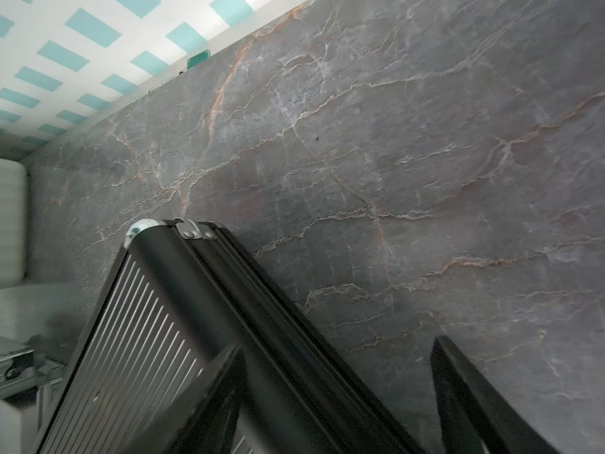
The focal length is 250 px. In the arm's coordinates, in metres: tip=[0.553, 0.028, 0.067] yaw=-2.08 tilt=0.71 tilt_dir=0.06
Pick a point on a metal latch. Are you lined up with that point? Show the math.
Metal latch: pixel (193, 230)
Spot straight below the gripper: (374, 327)
Offset right in the picture ≈ -0.086 m
Offset up in the picture ≈ 0.050 m
Picture right, in the arm's axes = (cos(yaw), sin(yaw)) = (cos(-2.08), sin(-2.08)) = (-0.487, -0.873)
Picture up, in the arm's axes = (-sin(yaw), cos(yaw)) = (0.873, -0.487)
Move = offset right · picture right + offset up · picture up = -0.086 · (-0.487, -0.873) + 0.050 · (0.873, -0.487) = (0.086, 0.051) m
New position = tip + move = (0.553, 0.028) + (0.086, 0.051) = (0.639, 0.079) m
Length of the move = √(0.086² + 0.051²) = 0.100 m
Lined up (within 0.02 m)? 0.100 ≥ 0.02, so no
